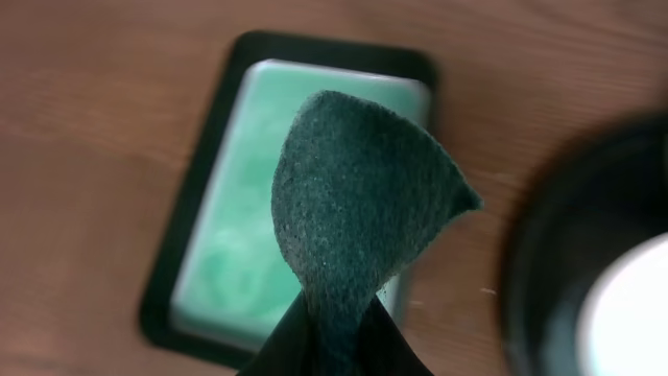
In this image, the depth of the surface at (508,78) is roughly 0.310 metres.
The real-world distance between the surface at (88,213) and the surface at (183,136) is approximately 0.112 metres.
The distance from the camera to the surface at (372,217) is 0.082 metres.
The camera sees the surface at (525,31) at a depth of 0.321 metres.
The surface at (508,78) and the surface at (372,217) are 0.294 metres apart.
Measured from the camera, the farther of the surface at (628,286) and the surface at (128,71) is the surface at (128,71).
